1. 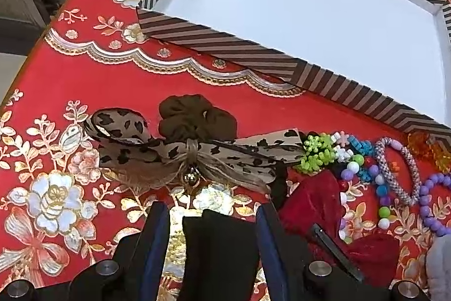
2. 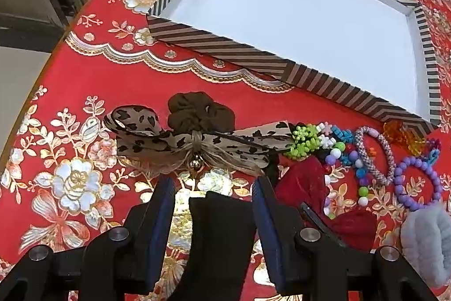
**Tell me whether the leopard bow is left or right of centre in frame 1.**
left

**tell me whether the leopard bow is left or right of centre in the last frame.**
left

